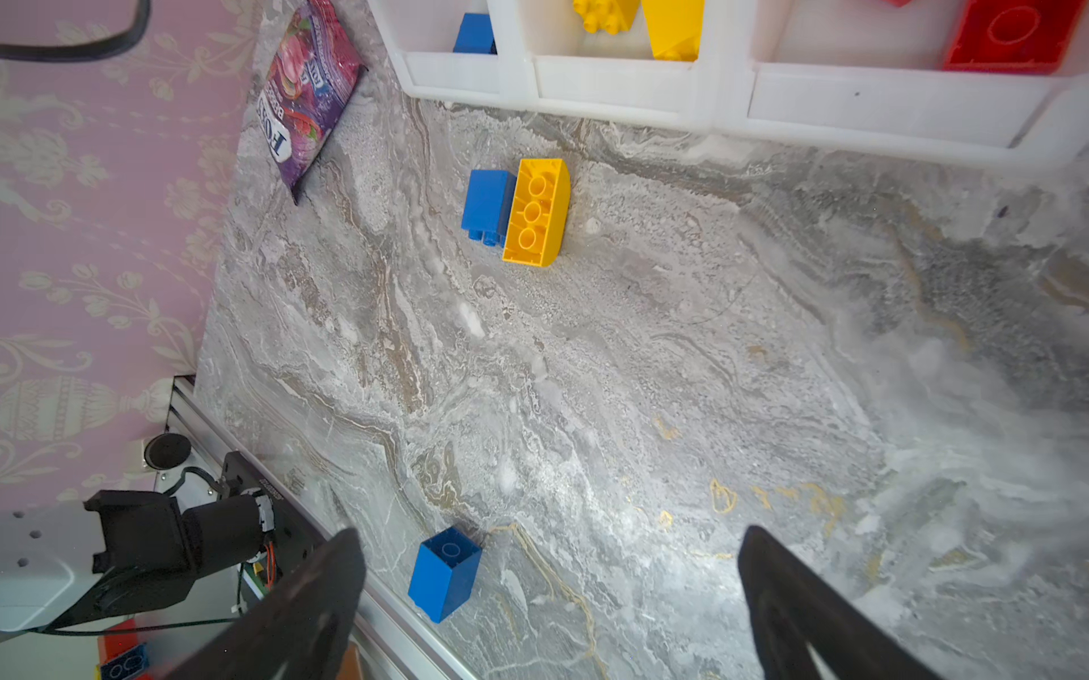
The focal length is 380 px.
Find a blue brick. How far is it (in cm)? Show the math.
Position in the image: (448, 558)
Edges: (414, 566), (474, 582)
Size in pixels = sqrt((474 - 414)**2 + (582 - 566)**2) = 62 px
Real size ~ 4.3 cm
Distance from the camera = focal length * real size / size in pixels = 380 * 4.3 / 62 = 26.4 cm
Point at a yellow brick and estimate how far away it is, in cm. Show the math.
Position in the image: (542, 190)
Edges: (512, 206), (566, 216)
Size in pixels = sqrt((566 - 512)**2 + (216 - 206)**2) = 55 px
Real size ~ 3.8 cm
Distance from the camera = focal length * real size / size in pixels = 380 * 3.8 / 55 = 26.3 cm
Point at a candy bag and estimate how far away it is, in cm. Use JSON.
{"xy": [315, 67], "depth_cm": 36.9}
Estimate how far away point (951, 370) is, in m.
0.17
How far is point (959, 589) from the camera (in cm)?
16.1
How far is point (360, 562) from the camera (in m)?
0.10
